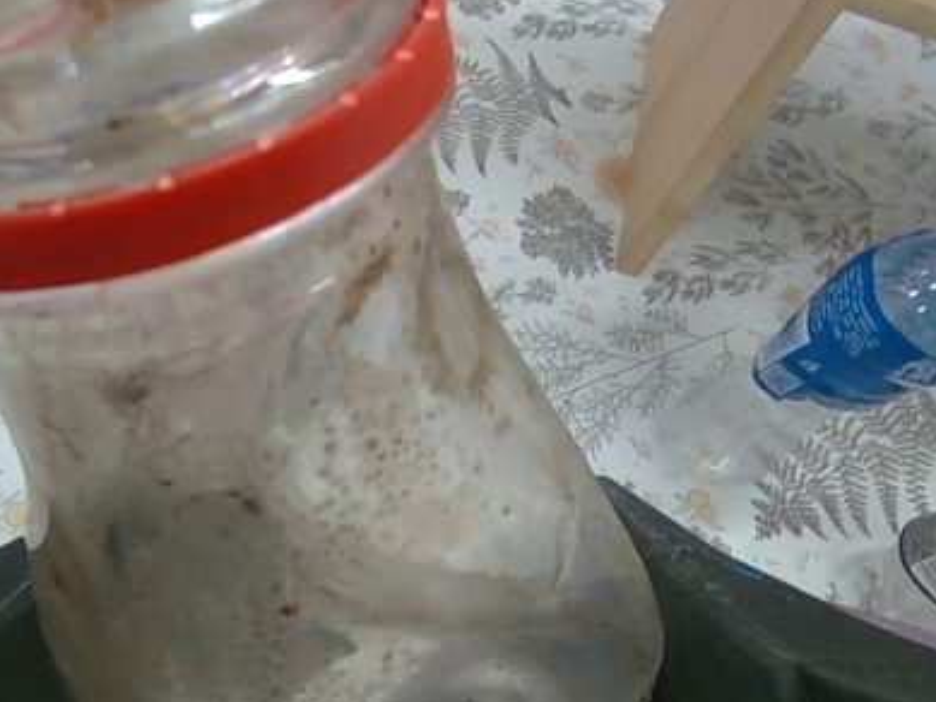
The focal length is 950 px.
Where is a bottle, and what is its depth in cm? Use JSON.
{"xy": [908, 316], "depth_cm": 34.4}
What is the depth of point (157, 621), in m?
0.080
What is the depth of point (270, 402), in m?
0.070
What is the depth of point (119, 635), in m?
0.082
